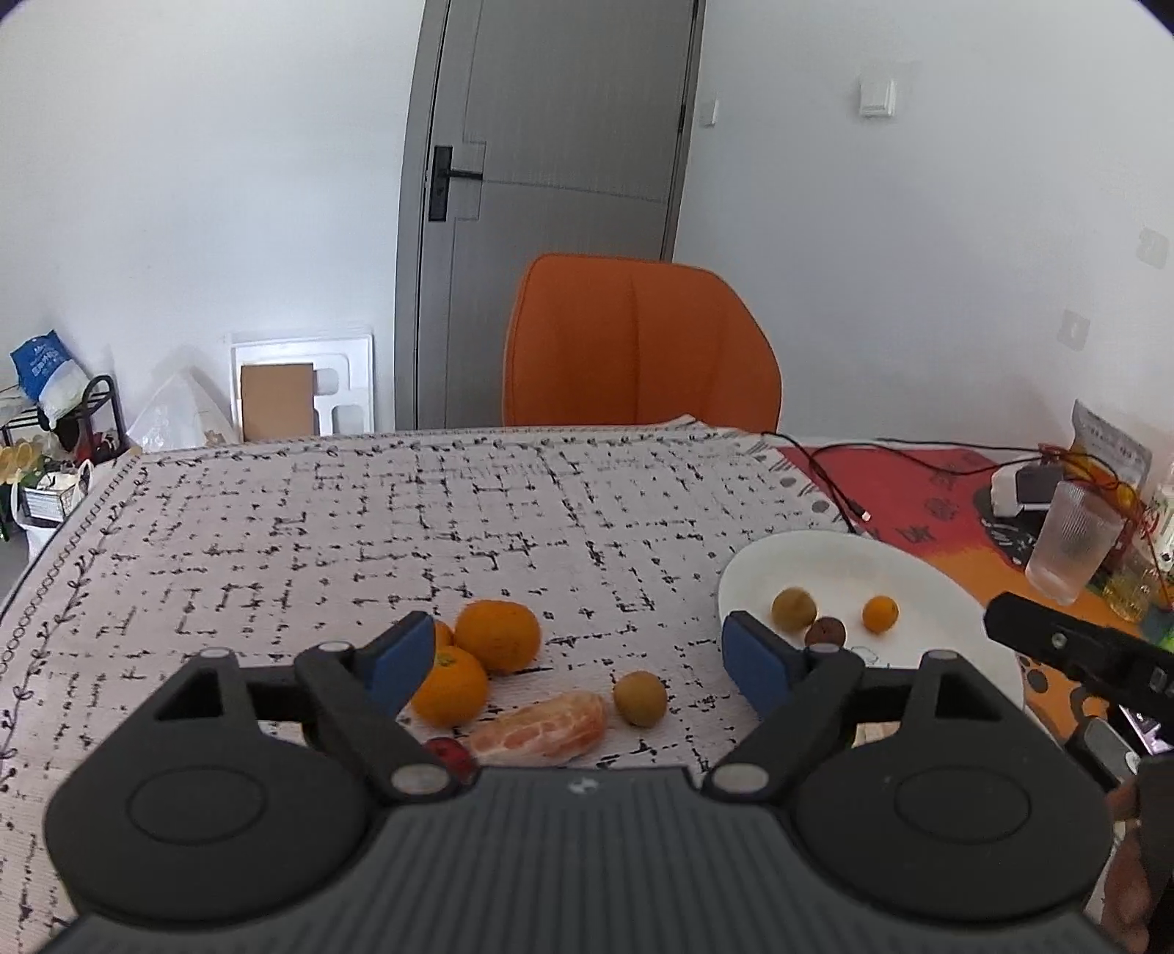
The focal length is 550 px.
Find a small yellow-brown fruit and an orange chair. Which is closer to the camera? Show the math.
Small yellow-brown fruit: at (640, 698), depth ≈ 24.3 cm
Orange chair: at (639, 346), depth ≈ 83.4 cm
Depths: 24.3 < 83.4
Closer: small yellow-brown fruit
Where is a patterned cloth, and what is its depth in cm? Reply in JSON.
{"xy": [367, 529], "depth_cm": 35.5}
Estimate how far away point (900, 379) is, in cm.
91.1
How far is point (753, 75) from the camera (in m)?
1.14
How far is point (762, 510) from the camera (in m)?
0.45
